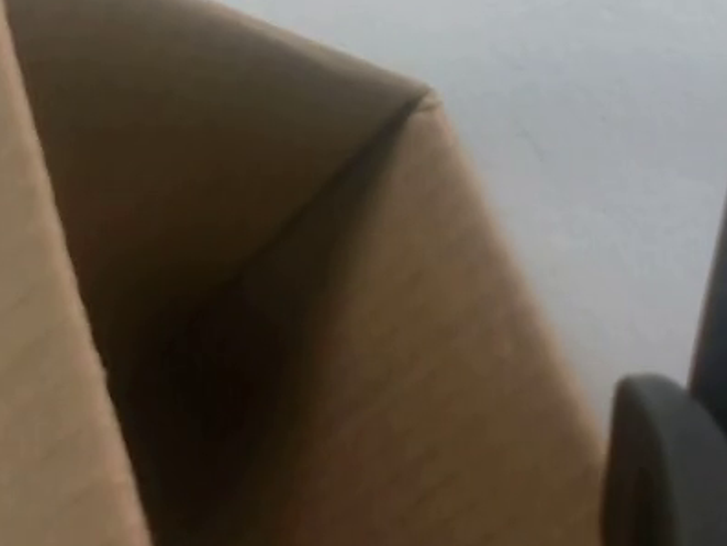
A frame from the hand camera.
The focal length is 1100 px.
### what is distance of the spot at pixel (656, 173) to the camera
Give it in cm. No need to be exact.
It's about 38 cm away.

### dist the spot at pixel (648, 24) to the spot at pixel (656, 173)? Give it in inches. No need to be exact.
Roughly 2 in.

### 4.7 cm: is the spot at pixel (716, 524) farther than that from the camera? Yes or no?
yes

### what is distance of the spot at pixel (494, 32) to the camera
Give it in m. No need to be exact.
Roughly 0.41 m from the viewpoint.

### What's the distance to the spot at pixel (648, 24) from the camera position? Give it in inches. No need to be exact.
Around 15 in.

